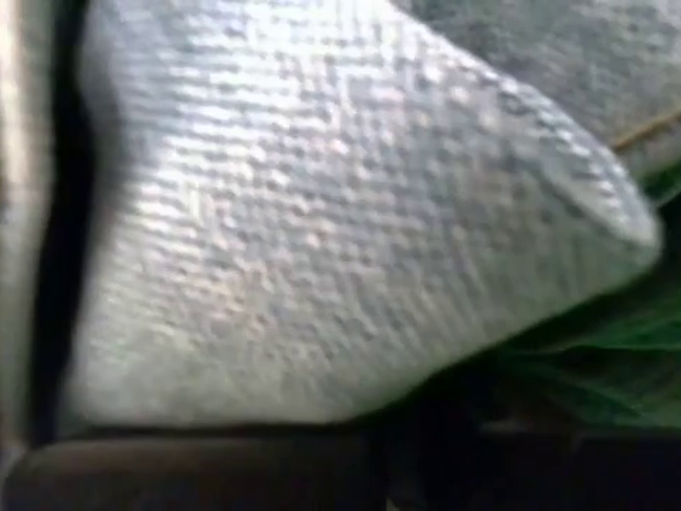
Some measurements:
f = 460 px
Along the camera's viewing axis, the spot at pixel (27, 344) is seventy-two millimetres out.
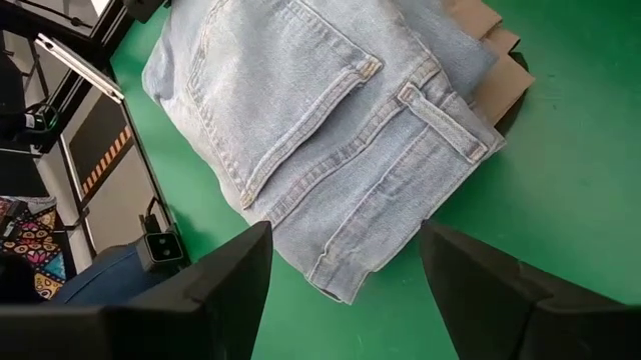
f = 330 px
Along the camera's viewing axis, the spot at pixel (251, 264) is seventy-nine millimetres out.
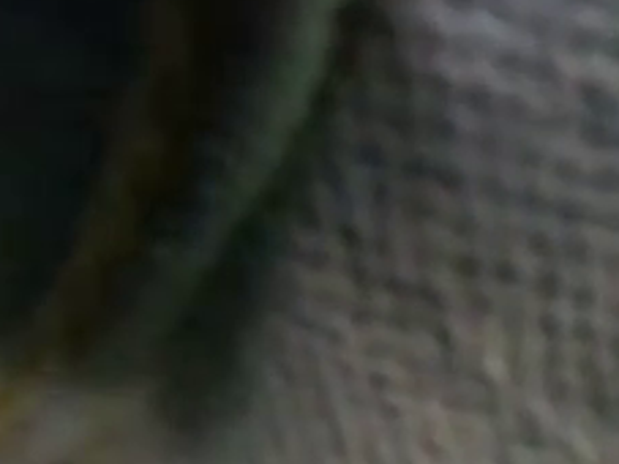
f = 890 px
Along the camera's viewing axis, the spot at pixel (374, 15) is fifty-seven millimetres out.
